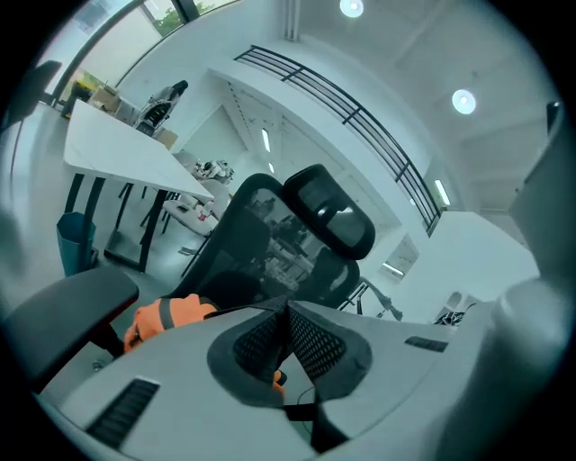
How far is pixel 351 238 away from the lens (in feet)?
1.414

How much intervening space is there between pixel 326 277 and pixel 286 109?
2.676 m

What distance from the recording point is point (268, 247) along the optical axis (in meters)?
0.382

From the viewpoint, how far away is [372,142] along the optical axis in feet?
6.878

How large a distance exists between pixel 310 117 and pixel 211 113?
3.092 metres

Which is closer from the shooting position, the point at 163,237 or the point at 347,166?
the point at 163,237

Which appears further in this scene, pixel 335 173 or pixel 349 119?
pixel 335 173

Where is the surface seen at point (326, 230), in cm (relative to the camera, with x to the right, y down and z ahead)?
(12.5, 0.2, 43.3)

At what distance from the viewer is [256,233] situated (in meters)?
0.370

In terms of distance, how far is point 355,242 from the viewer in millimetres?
430

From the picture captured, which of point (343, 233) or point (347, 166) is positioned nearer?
point (343, 233)

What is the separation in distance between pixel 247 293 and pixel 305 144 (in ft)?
11.020

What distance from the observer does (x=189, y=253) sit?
1.229m

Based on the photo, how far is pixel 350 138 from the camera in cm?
191.0

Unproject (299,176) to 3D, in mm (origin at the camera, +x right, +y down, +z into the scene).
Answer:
(31, -147, 350)

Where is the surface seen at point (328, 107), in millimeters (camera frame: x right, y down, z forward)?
(766, -2344, 2007)

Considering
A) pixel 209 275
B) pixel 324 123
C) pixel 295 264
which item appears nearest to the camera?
pixel 209 275

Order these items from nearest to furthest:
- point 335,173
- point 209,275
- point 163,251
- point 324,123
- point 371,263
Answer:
point 209,275, point 163,251, point 324,123, point 371,263, point 335,173

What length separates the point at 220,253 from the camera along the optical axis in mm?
336

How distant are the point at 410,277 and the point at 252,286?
321.1 cm

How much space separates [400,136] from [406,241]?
2.285m

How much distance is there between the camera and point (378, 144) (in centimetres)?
209.9

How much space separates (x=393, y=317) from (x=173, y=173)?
2858 mm
